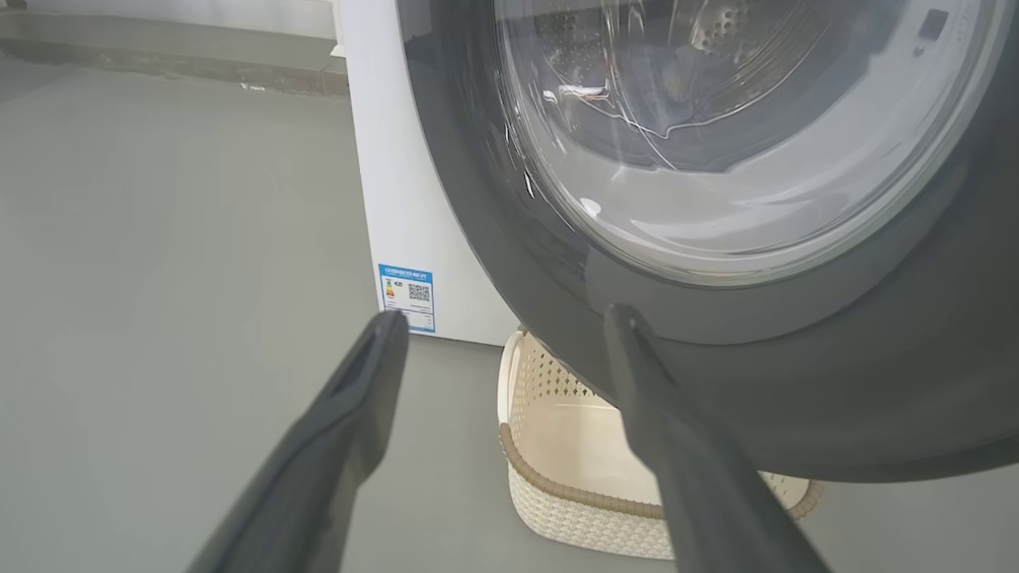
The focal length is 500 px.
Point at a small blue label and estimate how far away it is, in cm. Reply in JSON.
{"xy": [406, 285], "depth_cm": 57.6}
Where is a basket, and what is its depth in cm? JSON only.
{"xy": [586, 513], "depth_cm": 36.9}
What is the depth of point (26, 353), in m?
0.543
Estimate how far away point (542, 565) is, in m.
0.431
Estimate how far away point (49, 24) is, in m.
1.042
